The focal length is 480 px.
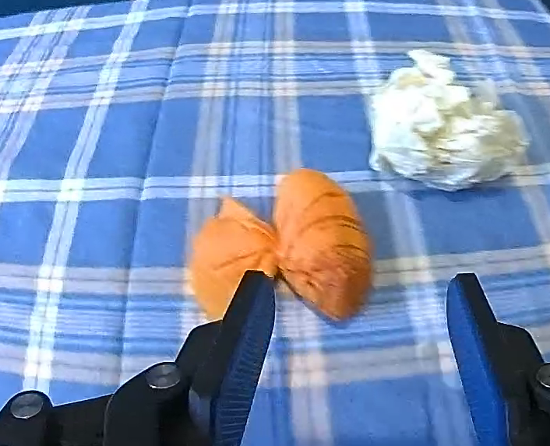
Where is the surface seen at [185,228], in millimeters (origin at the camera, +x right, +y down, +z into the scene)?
(-39, 3, 206)

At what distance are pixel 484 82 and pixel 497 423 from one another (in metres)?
0.23

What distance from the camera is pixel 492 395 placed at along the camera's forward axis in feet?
0.25

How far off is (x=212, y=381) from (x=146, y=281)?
0.384 ft

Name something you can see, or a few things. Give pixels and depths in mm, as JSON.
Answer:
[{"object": "orange twisted plastic wrapper", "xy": [290, 241], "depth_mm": 177}, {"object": "white crumpled paper wad", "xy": [442, 129], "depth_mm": 182}, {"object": "blue-and-white checked tablecloth", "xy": [63, 250], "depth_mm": 202}]

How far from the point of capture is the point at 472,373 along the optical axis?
90mm

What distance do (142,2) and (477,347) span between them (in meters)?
0.32

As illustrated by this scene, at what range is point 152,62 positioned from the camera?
27.5 cm

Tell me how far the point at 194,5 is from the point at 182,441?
0.995 ft

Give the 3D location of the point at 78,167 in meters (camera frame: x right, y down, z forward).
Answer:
(-0.100, -0.025, 0.228)

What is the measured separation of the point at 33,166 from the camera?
231mm

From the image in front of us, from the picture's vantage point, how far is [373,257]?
0.19m

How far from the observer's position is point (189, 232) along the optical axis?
205mm

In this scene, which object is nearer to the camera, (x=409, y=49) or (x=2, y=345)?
(x=2, y=345)

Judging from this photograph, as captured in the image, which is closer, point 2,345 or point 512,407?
point 512,407

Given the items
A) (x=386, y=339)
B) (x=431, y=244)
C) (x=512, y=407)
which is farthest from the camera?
(x=431, y=244)

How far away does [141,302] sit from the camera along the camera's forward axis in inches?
7.37

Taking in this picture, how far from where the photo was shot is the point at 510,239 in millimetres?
193
